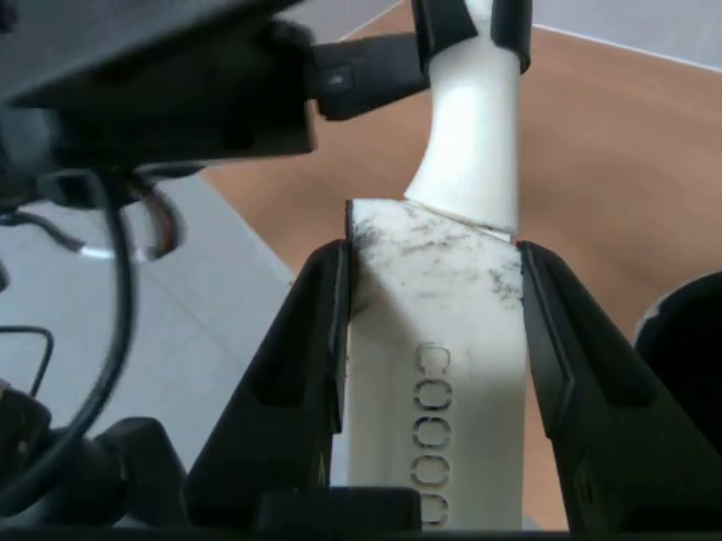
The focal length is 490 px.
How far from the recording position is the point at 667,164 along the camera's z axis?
582 mm

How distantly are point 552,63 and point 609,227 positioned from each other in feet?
1.248

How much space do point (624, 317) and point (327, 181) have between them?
480 millimetres

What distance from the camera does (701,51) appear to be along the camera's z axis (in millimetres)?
637

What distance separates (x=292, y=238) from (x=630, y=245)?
1.436 ft

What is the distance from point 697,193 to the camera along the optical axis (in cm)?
53.8

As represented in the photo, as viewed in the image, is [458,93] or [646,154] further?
[646,154]

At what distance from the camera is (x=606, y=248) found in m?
0.528

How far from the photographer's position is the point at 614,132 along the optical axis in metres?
0.648

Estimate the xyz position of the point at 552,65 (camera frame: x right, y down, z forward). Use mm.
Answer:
(315, -337, 785)

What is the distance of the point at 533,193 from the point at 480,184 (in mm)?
535

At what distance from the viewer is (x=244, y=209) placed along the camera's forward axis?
0.795 metres

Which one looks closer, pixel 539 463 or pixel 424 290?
pixel 424 290

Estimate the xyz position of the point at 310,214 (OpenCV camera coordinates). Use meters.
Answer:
(-0.072, -0.083, 0.737)

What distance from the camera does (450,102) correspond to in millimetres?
125

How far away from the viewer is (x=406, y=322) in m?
0.122

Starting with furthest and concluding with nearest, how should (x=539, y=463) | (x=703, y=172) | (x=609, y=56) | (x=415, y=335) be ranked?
(x=609, y=56) → (x=703, y=172) → (x=539, y=463) → (x=415, y=335)

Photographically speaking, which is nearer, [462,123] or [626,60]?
[462,123]

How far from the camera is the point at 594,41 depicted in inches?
30.83

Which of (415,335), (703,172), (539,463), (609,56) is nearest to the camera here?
(415,335)

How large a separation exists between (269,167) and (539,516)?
669mm

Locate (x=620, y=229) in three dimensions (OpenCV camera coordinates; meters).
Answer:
(0.296, -0.047, 0.539)

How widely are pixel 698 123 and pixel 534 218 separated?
0.865 feet
